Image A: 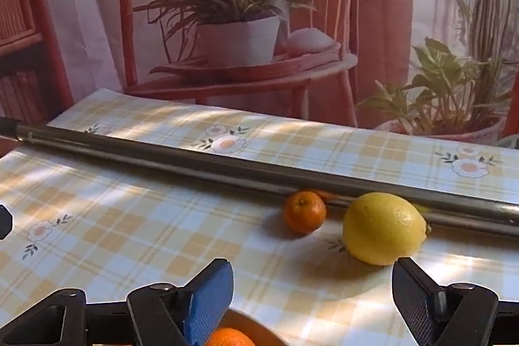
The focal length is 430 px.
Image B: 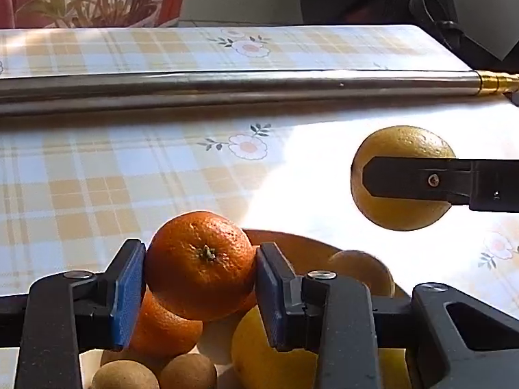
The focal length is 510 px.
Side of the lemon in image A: right.
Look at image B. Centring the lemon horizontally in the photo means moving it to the left.
